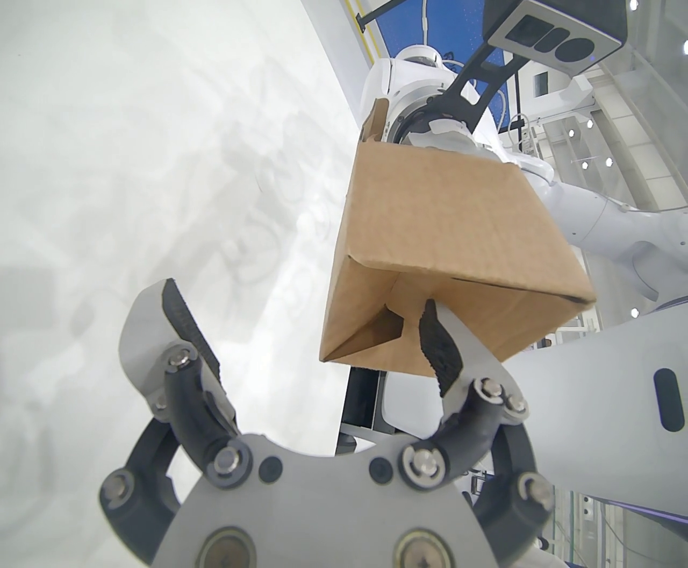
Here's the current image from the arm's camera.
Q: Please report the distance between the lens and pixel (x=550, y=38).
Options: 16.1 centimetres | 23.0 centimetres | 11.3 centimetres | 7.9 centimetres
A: 11.3 centimetres
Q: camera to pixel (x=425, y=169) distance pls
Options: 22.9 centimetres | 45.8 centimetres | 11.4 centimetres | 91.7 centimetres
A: 11.4 centimetres
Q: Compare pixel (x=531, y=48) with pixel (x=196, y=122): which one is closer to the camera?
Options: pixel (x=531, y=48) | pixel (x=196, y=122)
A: pixel (x=531, y=48)
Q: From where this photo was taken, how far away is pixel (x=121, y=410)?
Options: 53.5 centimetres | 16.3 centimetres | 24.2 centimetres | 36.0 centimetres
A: 16.3 centimetres
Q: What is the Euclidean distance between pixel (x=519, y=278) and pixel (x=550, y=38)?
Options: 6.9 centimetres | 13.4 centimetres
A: 13.4 centimetres
